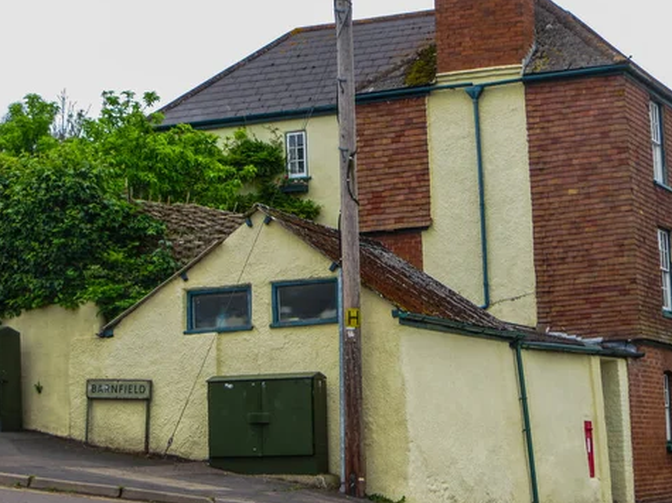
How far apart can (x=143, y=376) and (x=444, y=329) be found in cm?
489

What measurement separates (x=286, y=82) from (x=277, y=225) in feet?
47.4

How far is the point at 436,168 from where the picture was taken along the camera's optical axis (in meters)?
26.4

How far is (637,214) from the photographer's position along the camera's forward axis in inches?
976

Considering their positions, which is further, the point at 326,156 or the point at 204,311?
the point at 326,156

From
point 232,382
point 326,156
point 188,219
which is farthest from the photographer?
point 326,156

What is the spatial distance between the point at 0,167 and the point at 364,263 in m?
7.38

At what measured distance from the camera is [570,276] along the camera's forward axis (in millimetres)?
25001

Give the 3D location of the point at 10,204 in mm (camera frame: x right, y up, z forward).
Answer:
(-5493, 800, 23254)

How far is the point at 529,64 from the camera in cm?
2591

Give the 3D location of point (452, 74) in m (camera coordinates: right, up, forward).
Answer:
(2.23, 3.41, 26.38)

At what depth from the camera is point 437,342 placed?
1921 cm

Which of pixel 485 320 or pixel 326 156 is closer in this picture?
pixel 485 320

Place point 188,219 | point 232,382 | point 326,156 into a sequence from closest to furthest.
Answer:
point 232,382 < point 188,219 < point 326,156

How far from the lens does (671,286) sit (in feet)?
88.1

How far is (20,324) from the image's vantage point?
2288 cm

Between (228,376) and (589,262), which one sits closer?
(228,376)

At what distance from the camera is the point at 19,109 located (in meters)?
37.5

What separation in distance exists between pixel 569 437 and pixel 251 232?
20.3 ft

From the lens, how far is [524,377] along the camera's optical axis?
20.8 m

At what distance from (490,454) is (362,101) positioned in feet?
31.7

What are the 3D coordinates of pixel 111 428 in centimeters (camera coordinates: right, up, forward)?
(-347, -274, 2126)

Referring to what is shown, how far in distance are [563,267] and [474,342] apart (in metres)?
5.75
